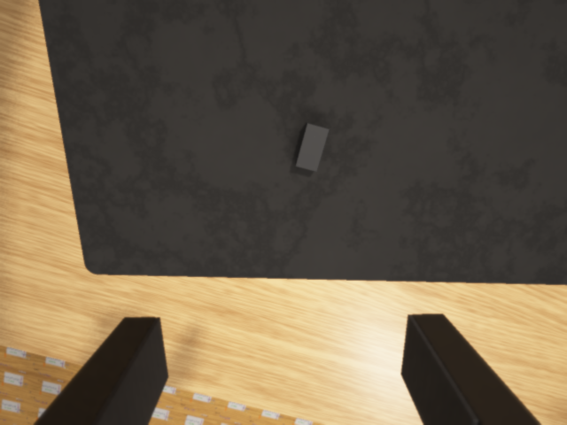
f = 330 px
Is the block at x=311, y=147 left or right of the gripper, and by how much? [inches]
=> Right by 1.3 inches.
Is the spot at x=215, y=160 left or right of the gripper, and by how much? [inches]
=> Left by 3.1 inches.
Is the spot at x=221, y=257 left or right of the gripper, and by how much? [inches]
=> Left by 3.1 inches.
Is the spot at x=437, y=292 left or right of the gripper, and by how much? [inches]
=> Right by 8.2 inches.
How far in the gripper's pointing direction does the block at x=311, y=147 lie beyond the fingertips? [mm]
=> 294 millimetres.
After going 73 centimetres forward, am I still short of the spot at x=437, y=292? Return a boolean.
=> False
